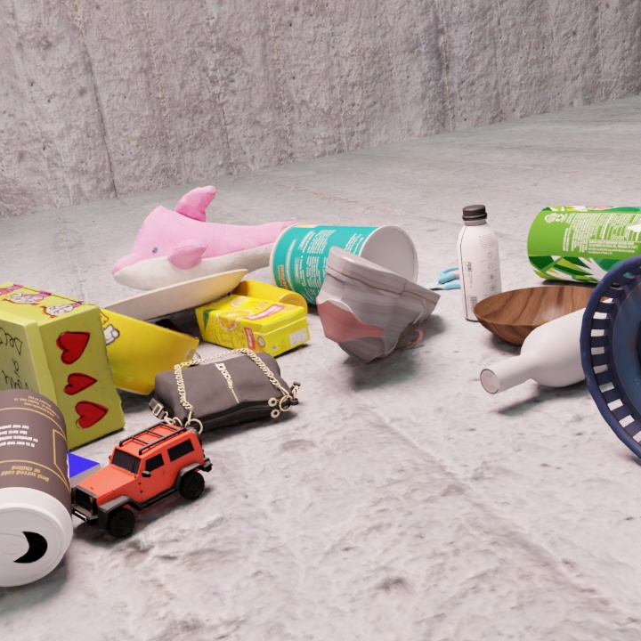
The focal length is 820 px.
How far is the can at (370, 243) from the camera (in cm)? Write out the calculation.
Endpoints: (269, 263), (418, 266)
Actual size ≈ 17.3 cm
Apparent size = √((418 - 269)² + (266 - 263)²) = 149 px
Depth = focal length · actual size / apparent size = 820 · 17.3 / 149 = 95.2 cm
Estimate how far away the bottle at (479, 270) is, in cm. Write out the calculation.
Endpoints: (466, 205), (475, 321)
Actual size ≈ 11.8 cm
Apparent size = √((475 - 466)² + (321 - 205)²) = 116 px
Depth = focal length · actual size / apparent size = 820 · 11.8 / 116 = 83.4 cm
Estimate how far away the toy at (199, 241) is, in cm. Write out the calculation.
Endpoints: (122, 257), (293, 223)
Actual size ≈ 22.9 cm
Apparent size = √((293 - 122)² + (257 - 223)²) = 174 px
Depth = focal length · actual size / apparent size = 820 · 22.9 / 174 = 107.9 cm
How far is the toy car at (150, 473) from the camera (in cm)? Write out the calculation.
Endpoints: (74, 515), (201, 446)
Actual size ≈ 10.0 cm
Apparent size = √((201 - 74)² + (515 - 446)²) = 145 px
Depth = focal length · actual size / apparent size = 820 · 10.0 / 145 = 56.6 cm
